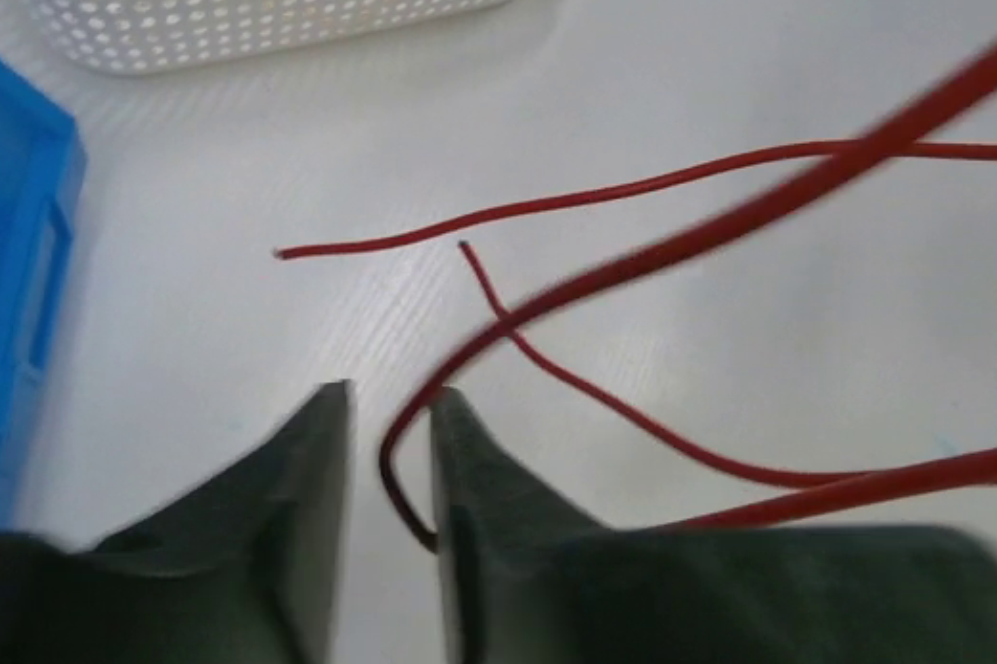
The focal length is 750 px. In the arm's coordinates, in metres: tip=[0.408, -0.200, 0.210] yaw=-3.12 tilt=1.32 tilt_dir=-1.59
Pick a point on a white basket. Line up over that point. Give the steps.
White basket: at (119, 18)
Where the gripper would land: (325, 538)
Error right in the picture ≈ -0.108 m
Error up in the picture ≈ 0.217 m
Picture right, in the arm's axes = (cos(yaw), sin(yaw)) = (cos(-3.12), sin(-3.12)) = (-1.000, -0.022)
Picture up, in the arm's axes = (-sin(yaw), cos(yaw)) = (0.022, -1.000)
Move = error right × picture right + error up × picture up = -0.108 × (-1.000, -0.022) + 0.217 × (0.022, -1.000) = (0.113, -0.215) m
Goal = tip + move = (0.408, -0.200) + (0.113, -0.215) = (0.521, -0.415) m
Length of the move = √(0.113² + (-0.215)²) = 0.243 m
Already lined up (within 0.02 m)? 0.243 ≥ 0.02, so no
